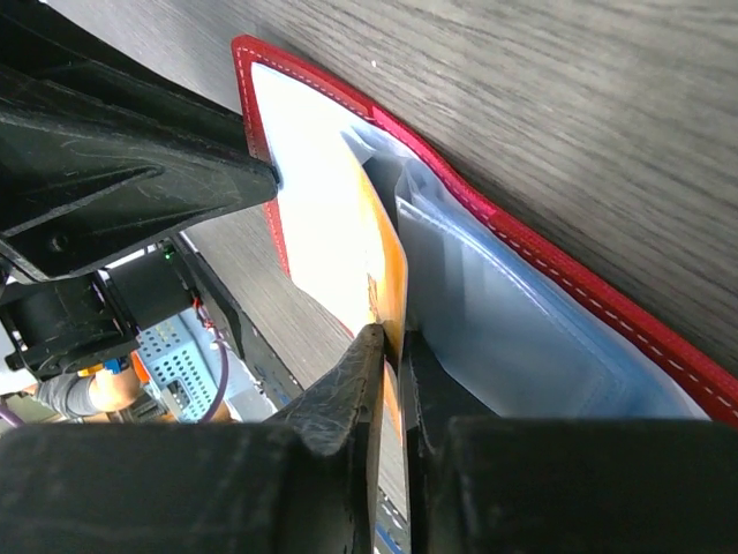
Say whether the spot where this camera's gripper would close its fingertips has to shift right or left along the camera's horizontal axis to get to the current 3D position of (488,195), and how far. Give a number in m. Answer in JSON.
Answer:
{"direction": "right", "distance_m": 0.017}

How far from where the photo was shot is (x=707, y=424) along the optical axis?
33 millimetres

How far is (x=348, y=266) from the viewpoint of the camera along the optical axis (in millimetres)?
166

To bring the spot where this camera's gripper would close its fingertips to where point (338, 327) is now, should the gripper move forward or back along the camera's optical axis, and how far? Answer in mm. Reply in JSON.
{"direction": "forward", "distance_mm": 72}

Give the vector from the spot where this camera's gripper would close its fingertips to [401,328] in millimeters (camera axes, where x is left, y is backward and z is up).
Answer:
(-1, 25, 5)

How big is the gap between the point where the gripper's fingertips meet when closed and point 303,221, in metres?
0.054

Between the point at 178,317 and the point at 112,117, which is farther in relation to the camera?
the point at 178,317

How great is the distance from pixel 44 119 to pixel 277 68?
0.061 meters

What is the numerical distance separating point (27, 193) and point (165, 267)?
12.32 inches

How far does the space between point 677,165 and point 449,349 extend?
0.075 meters

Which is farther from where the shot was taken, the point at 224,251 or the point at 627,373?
the point at 224,251

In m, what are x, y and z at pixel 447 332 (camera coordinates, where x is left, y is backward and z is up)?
(-0.020, -0.127, -0.014)

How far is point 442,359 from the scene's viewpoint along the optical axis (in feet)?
0.438

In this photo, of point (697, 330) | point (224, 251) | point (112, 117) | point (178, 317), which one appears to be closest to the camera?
point (697, 330)

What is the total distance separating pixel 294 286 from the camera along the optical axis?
0.248 meters

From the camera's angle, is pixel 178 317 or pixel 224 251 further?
pixel 178 317

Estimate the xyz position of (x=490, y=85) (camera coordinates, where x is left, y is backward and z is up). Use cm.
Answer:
(-2.2, -8.8, 3.4)

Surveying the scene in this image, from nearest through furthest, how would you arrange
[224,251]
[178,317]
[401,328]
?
[401,328] → [224,251] → [178,317]

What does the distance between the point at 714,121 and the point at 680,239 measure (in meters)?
0.018

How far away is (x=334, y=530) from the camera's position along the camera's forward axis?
0.064 m

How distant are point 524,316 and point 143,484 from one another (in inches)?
3.25

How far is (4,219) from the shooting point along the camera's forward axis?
0.502ft

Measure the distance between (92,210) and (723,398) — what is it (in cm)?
17.7

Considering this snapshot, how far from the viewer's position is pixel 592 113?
74 millimetres

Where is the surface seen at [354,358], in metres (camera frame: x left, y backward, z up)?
(0.003, -0.112, -0.018)

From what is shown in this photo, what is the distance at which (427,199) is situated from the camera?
0.363ft

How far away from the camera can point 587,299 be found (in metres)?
0.088
